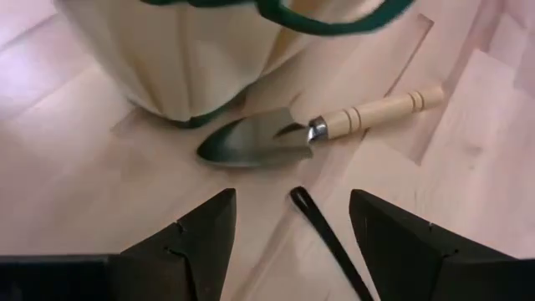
**Which direction should the wooden-handled trowel be nudged, right or left, to bring it sideways toward the wooden handle in the picture?**
right

**Because of the bag near x=182, y=53, which side of the frame is the risky lane, left or right?**
left

**Which direction should a lid resting on the wooden handle be shifted in the image to cover the wooden-handled trowel instead, left or right?**
left

